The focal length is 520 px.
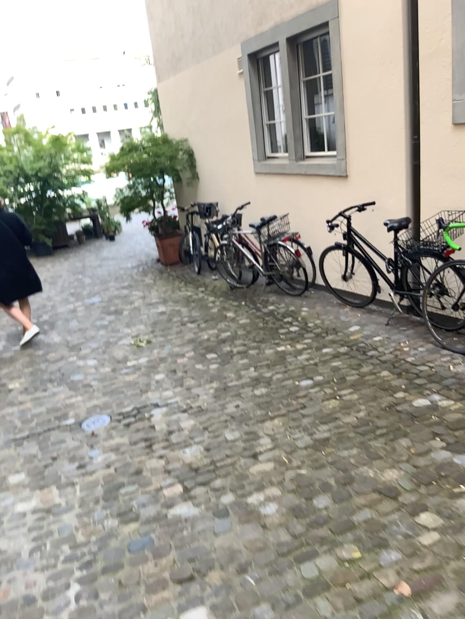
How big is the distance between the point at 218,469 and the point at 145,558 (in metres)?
0.65

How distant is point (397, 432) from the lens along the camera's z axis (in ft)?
9.17

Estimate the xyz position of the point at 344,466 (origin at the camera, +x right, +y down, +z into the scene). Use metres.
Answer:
(0.56, 0.81, 2.56)

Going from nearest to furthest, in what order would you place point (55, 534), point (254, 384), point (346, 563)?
point (346, 563)
point (55, 534)
point (254, 384)

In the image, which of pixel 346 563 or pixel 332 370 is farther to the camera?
pixel 332 370

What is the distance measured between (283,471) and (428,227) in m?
2.57

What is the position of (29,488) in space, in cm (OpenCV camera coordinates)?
(-106, 98, 272)

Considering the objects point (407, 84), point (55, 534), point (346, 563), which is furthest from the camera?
point (407, 84)

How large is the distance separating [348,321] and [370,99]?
6.48 ft

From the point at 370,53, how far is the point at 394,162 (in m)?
0.95

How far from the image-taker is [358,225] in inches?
196

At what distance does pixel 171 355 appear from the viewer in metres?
4.48

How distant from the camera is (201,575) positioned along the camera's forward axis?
2006 mm

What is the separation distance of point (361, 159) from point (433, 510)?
3.48 metres

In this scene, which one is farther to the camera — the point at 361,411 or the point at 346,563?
the point at 361,411

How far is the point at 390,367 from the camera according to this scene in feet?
12.0

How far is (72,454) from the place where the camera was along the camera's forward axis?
301cm

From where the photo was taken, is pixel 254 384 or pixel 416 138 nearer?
pixel 254 384

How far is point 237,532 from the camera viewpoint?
2.22m

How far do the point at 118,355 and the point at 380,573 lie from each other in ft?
10.5

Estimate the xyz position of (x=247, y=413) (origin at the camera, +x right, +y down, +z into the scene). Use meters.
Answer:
(0.10, 0.69, 3.24)

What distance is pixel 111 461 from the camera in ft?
9.49

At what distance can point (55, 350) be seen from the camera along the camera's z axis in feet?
16.4
